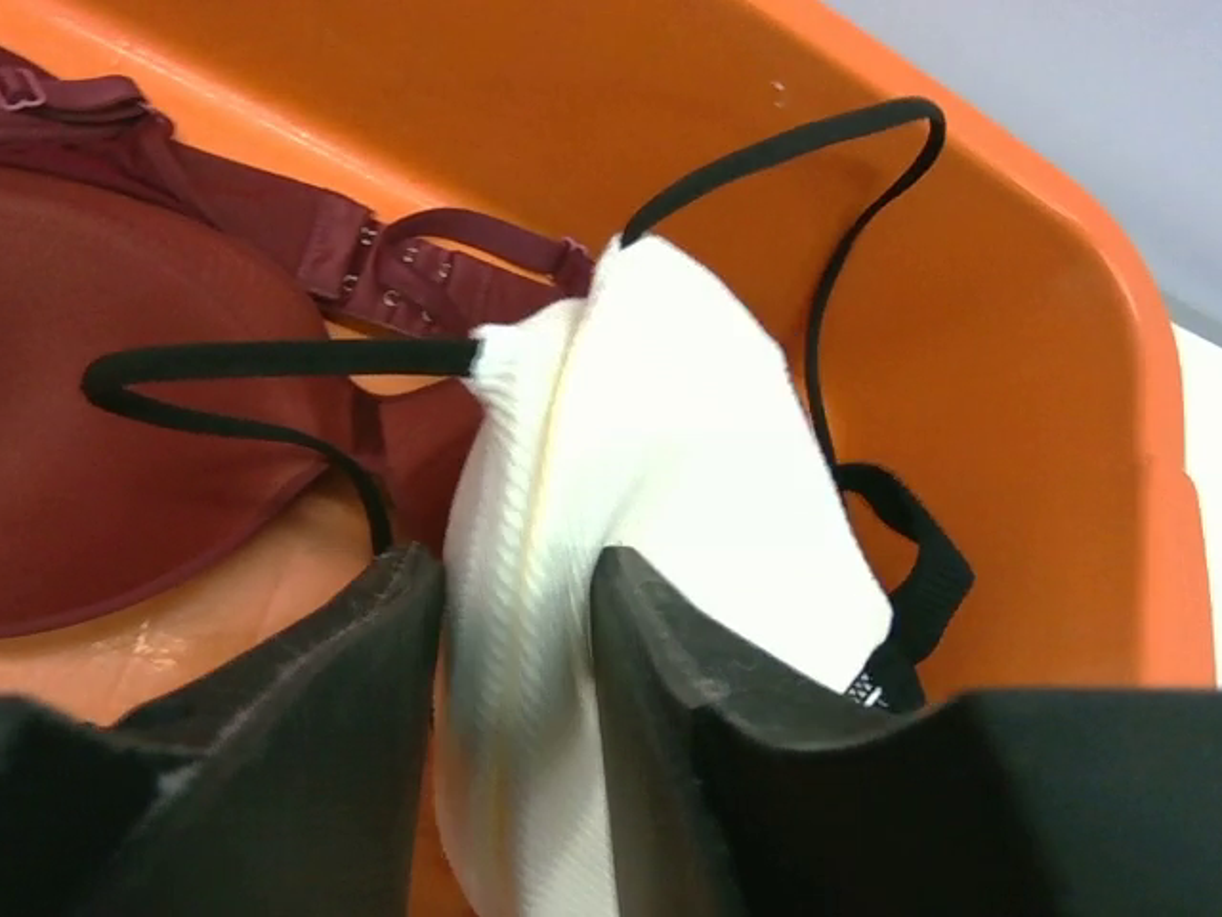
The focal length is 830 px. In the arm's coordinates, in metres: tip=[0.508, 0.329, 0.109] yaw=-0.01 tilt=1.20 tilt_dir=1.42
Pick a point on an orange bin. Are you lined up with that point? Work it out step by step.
Orange bin: pixel (514, 109)
Where the gripper would land if it went straight down: (511, 558)
Error right in the picture ≈ 0.014 m
Error up in the picture ≈ 0.133 m
Picture right, in the arm's axes = (cos(yaw), sin(yaw)) = (cos(-0.01), sin(-0.01)) = (1.000, -0.010)
Picture up, in the arm's axes = (-sin(yaw), cos(yaw)) = (0.010, 1.000)
Move = error right · picture right + error up · picture up = 0.014 · (1.000, -0.010) + 0.133 · (0.010, 1.000) = (0.015, 0.133) m
New position = tip + move = (0.508, 0.329) + (0.015, 0.133) = (0.523, 0.462) m
Length of the move = √(0.015² + 0.133²) = 0.134 m
Lined up (within 0.02 m)? 0.134 ≥ 0.02, so no
